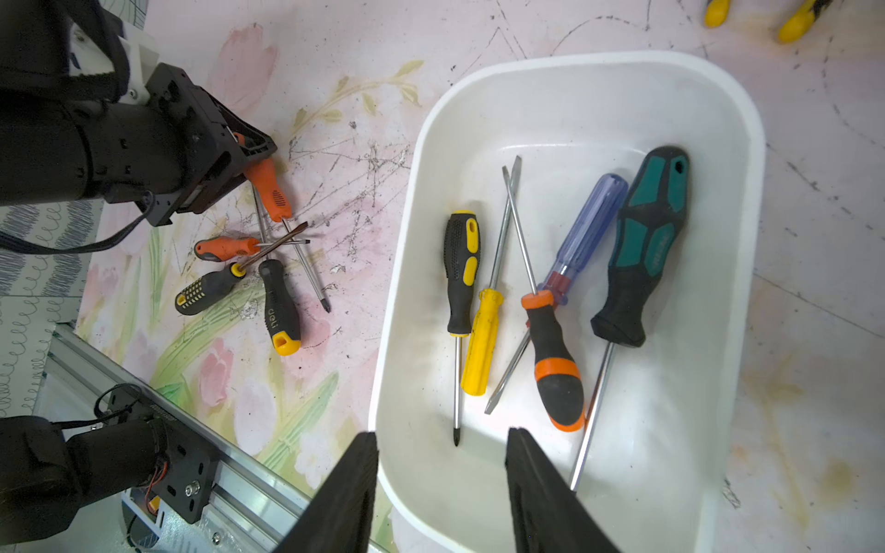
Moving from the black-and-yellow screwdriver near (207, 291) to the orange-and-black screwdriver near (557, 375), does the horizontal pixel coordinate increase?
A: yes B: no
A
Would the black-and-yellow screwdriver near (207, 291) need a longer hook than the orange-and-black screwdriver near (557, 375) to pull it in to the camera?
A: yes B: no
A
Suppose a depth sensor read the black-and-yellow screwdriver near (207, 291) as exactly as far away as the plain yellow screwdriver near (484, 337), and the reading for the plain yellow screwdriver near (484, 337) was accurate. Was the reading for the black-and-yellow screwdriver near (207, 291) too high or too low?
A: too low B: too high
A
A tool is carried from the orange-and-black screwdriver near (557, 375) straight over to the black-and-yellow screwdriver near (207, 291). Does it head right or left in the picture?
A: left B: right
A
